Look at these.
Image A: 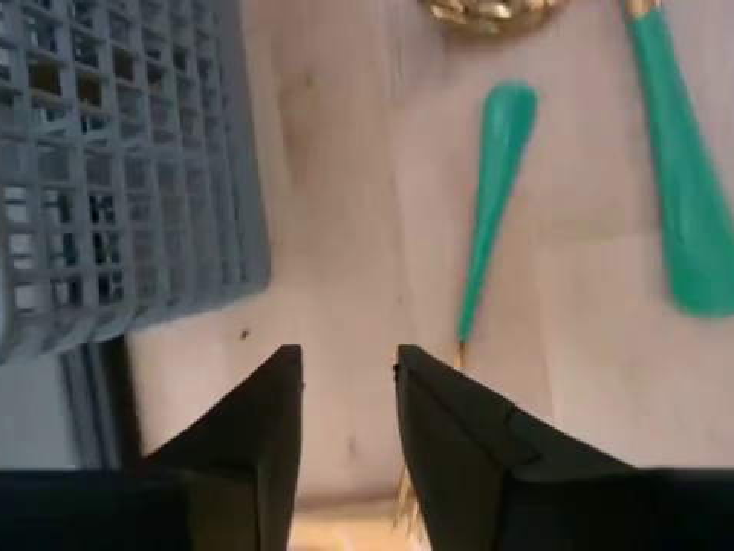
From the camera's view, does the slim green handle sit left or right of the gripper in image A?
Right.

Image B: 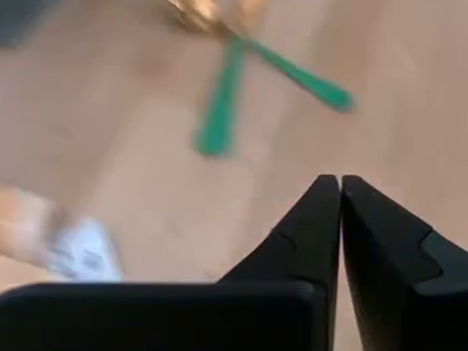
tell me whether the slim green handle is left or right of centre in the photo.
Right.

